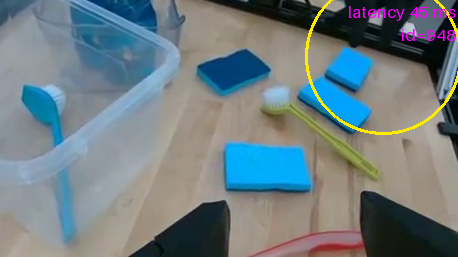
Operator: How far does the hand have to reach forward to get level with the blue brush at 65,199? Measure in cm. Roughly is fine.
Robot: 16 cm
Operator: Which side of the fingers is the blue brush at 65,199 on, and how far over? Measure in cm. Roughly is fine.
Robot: 17 cm to the left
